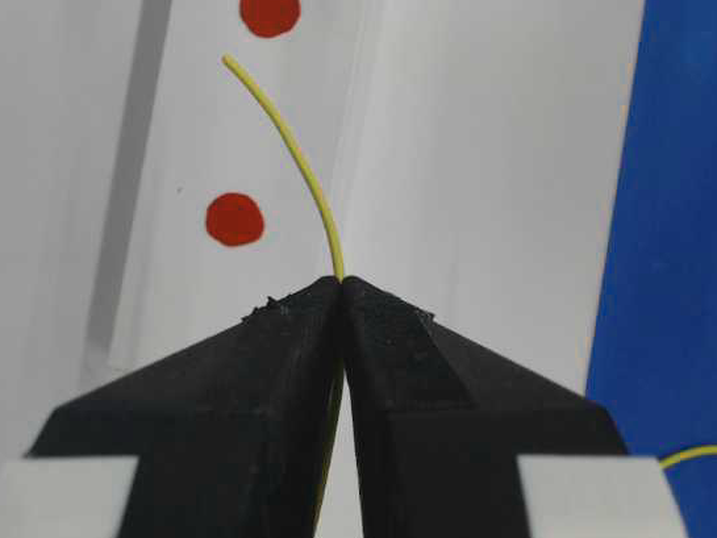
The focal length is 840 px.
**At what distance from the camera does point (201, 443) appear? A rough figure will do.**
about 7 cm

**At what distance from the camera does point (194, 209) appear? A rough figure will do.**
about 24 cm

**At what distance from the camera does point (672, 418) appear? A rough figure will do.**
about 27 cm

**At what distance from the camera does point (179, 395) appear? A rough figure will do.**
about 8 cm

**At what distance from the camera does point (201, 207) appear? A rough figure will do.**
about 24 cm

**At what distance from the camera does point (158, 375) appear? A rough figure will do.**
about 9 cm

